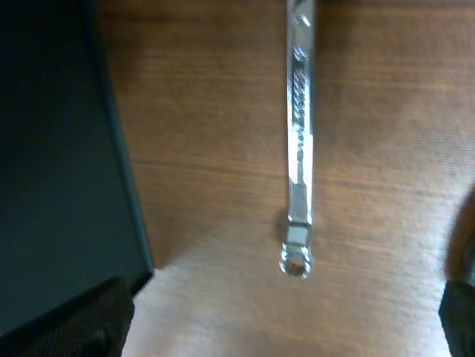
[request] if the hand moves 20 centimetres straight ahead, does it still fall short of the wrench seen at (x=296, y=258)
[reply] No.
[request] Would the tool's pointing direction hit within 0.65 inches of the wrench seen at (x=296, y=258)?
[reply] No.
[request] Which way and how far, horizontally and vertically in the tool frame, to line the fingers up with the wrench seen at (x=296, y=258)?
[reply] 0.5 centimetres to the right and 3.9 centimetres down.
